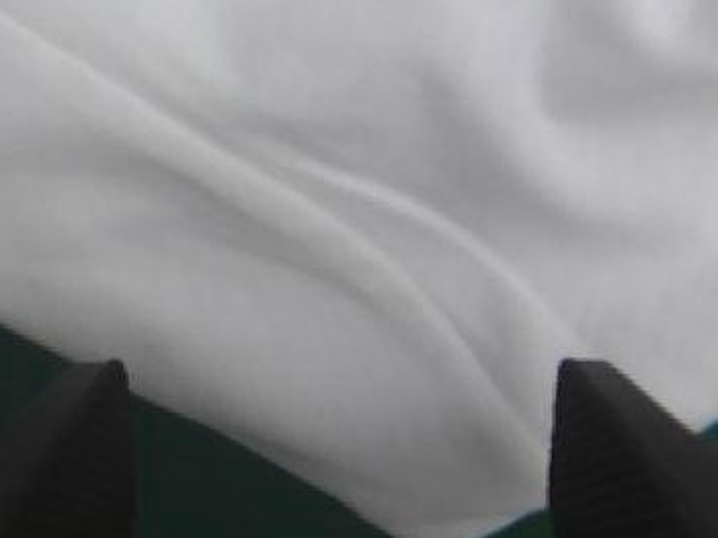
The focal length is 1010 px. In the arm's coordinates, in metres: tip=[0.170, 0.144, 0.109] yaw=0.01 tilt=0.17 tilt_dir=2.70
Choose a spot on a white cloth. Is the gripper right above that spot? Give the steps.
White cloth: at (345, 72)
Where the gripper would land: (360, 331)
Gap right in the picture ≈ -0.003 m
Gap up in the picture ≈ 0.039 m
Picture right, in the arm's axes = (cos(yaw), sin(yaw)) = (cos(0.01), sin(0.01)) = (1.000, 0.010)
Picture up, in the arm's axes = (-sin(yaw), cos(yaw)) = (-0.010, 1.000)
Move = gap right · picture right + gap up · picture up = -0.003 · (1.000, 0.010) + 0.039 · (-0.010, 1.000) = (-0.003, 0.039) m
New position = tip + move = (0.170, 0.144) + (-0.003, 0.039) = (0.167, 0.183) m
Length of the move = √((-0.003)² + 0.039²) = 0.039 m
Lined up (within 0.02 m)? 0.039 ≥ 0.02, so no
